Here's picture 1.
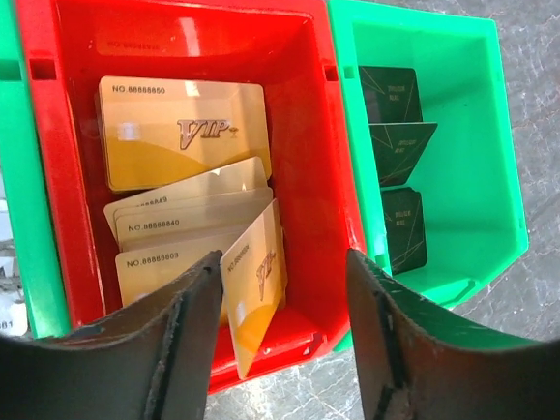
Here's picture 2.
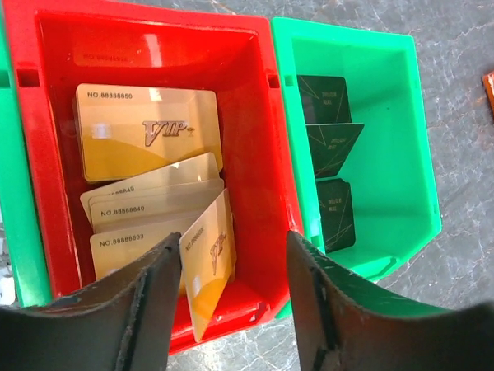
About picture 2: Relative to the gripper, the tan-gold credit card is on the left.
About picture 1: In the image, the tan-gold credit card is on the left.
